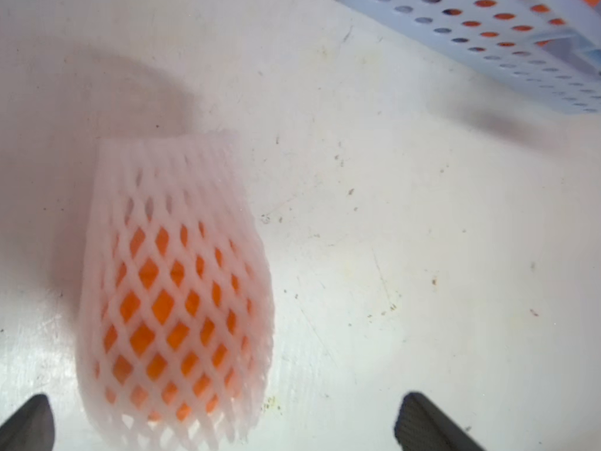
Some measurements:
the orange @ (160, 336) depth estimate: 4.2 in
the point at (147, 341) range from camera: 4.2 in
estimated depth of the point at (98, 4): 5.1 in
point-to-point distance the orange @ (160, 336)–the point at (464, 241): 8.9 in
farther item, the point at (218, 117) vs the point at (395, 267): The point at (395, 267)
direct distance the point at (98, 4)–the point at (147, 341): 4.5 in
